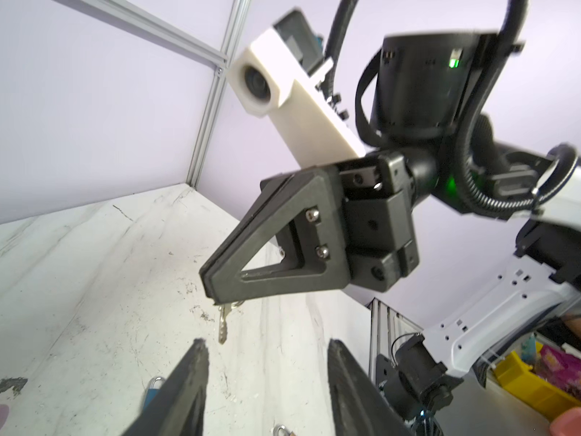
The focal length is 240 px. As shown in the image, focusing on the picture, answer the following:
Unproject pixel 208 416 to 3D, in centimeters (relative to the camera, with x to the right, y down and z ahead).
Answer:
(-11.5, 25.5, 33.3)

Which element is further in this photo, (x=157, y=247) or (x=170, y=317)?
(x=157, y=247)

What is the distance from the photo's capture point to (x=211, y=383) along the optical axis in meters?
0.368

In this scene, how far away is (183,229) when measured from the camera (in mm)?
622

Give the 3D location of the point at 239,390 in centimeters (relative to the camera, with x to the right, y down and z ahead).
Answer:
(-8.2, 25.0, 37.9)

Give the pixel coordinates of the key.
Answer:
(223, 324)

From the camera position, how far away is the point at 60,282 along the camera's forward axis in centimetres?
36.9

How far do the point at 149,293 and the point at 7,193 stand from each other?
308mm

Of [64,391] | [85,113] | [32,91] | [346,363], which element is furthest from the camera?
[85,113]

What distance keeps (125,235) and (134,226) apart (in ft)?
0.128

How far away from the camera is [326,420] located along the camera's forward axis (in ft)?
1.344

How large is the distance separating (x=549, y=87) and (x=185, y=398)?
0.811 metres

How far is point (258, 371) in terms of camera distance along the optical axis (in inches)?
16.52

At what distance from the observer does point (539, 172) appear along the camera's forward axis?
202 millimetres

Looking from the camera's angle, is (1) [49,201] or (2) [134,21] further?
(1) [49,201]

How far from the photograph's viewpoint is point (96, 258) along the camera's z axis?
435 mm

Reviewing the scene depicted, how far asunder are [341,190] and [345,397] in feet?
0.310

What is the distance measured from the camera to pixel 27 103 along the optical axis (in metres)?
0.370
